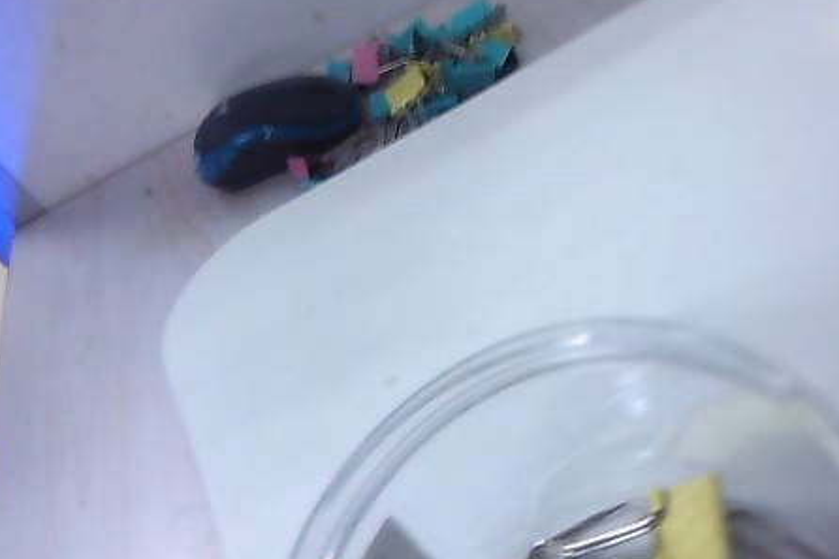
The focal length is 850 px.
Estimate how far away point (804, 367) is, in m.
0.212
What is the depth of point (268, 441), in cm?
26.2
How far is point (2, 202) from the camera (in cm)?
53.3
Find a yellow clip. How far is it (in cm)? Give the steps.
Pixel: (695, 537)
Edges: (658, 538), (731, 536)
Span in the image = √((731 − 658)² + (538 − 536)²) = 73 px
True span ≈ 1.6 cm
Distance = focal length × true span / span in the image = 850 × 1.6 / 73 = 18.6 cm
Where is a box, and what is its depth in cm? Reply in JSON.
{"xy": [439, 396], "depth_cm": 16.4}
